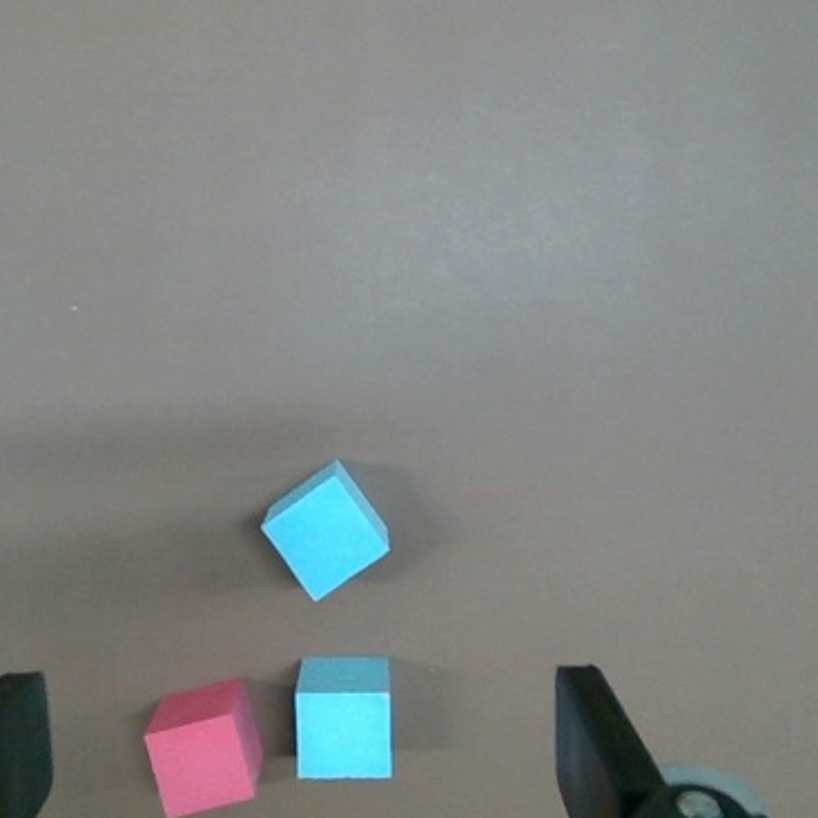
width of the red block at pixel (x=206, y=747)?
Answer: 7.2 centimeters
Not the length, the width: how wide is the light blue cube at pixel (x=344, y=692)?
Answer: 6.1 centimeters
